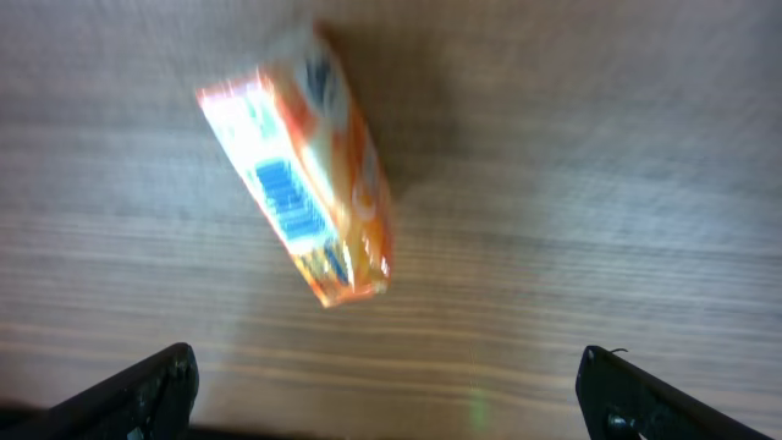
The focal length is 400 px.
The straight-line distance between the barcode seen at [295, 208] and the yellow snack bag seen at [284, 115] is 0.026 m.
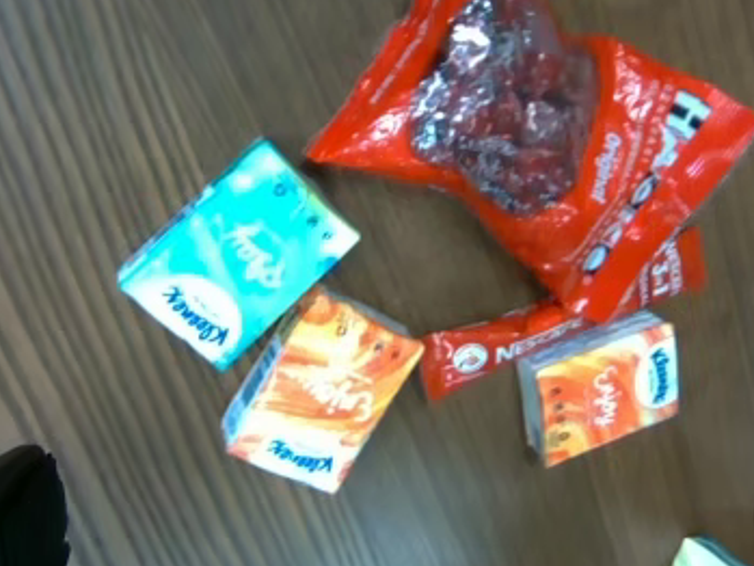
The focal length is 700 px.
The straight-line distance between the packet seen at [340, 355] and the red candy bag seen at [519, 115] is 0.116 m.
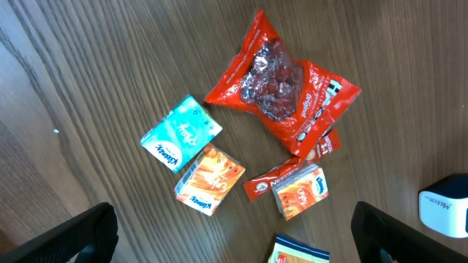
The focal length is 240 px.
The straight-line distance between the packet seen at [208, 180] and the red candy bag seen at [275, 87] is 0.130 m.
